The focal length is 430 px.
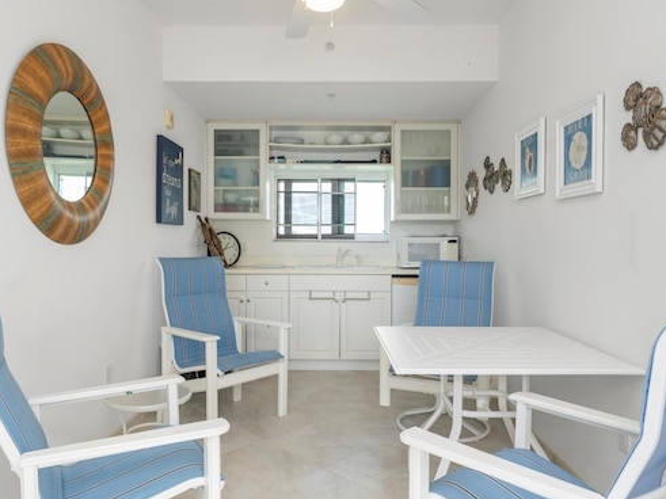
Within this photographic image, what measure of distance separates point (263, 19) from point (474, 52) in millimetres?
1474

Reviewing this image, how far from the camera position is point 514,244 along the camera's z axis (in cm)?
275

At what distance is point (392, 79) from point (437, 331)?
72.6 inches

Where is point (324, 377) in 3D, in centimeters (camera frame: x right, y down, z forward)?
(-7, 109, 367)

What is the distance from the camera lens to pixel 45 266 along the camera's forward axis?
6.16ft

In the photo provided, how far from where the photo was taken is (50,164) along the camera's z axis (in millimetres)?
1894

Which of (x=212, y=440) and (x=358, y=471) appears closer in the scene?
(x=212, y=440)

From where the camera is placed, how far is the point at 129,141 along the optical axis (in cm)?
259

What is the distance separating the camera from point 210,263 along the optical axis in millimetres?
3090

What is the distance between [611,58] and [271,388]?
9.86 ft

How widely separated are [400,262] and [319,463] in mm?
2189

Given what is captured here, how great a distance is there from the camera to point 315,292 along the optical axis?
3793mm

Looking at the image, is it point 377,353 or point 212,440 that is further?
point 377,353

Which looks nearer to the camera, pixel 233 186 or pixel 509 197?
pixel 509 197

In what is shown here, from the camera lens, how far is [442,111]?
148 inches

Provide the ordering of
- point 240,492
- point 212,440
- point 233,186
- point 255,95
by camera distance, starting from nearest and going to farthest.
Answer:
point 212,440
point 240,492
point 255,95
point 233,186

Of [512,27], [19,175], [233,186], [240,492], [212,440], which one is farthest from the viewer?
[233,186]

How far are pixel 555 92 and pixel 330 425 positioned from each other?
7.54 feet

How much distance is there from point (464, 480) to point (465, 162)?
10.2ft

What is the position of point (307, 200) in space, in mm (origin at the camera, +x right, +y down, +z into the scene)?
(-257, -498, 4343)

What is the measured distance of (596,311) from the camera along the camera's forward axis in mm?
1839

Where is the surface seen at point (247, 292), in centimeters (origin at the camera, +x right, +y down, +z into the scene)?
(-75, 37, 380)

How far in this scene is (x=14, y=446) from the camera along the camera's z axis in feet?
3.60
